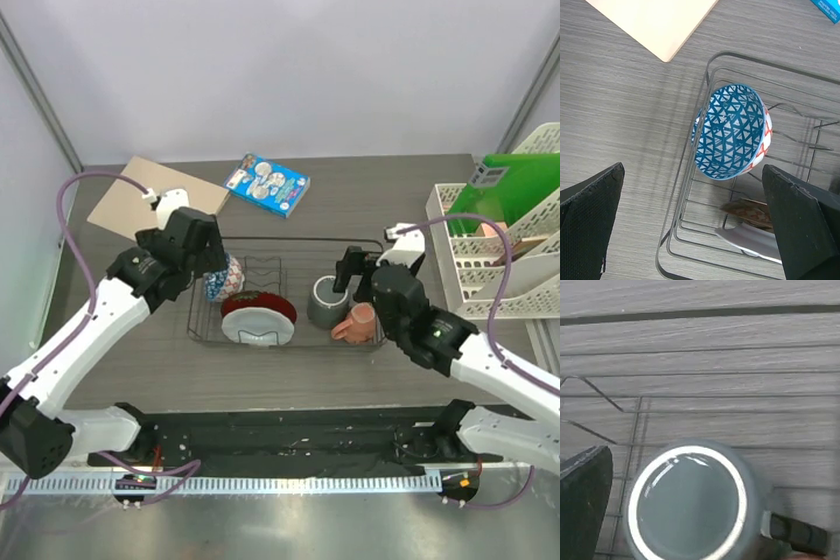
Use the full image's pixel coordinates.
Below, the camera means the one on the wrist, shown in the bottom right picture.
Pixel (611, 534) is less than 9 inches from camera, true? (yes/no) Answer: no
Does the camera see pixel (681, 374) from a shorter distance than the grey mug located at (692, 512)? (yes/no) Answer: no
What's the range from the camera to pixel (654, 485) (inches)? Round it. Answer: 10
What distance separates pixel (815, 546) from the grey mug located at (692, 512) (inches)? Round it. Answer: 3
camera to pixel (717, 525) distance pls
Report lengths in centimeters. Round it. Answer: 24
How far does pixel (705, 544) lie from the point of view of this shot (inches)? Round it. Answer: 9
